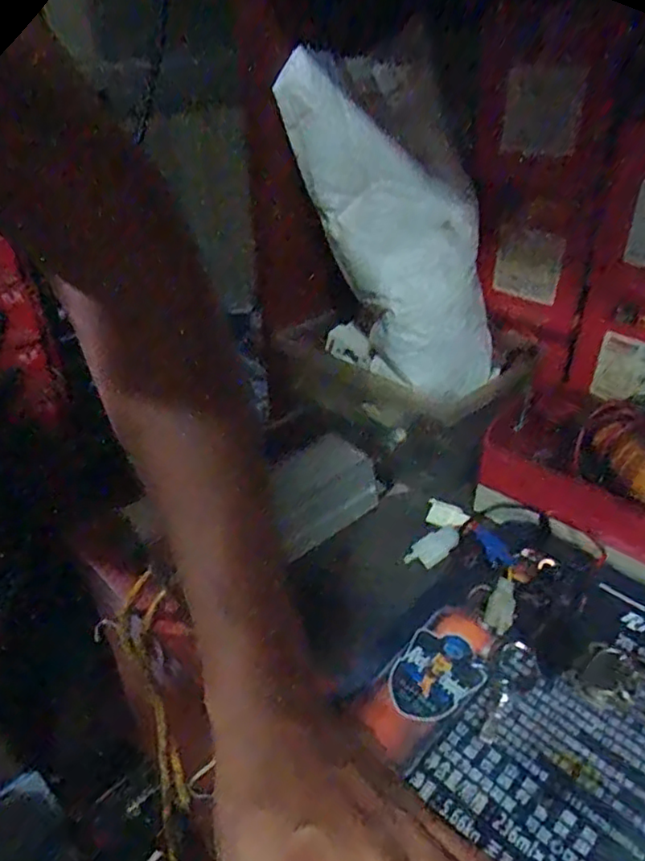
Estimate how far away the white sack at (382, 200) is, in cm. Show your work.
Edges: (357, 56), (435, 397)
True size: about 25.2 cm
Apparent size = sqrt((435 - 357)^2 + (397 - 56)^2) = 350 px
Focal length: about 620 px
Distance = focal length * true size / apparent size = 620 * 25.2 / 350 = 44.6 cm
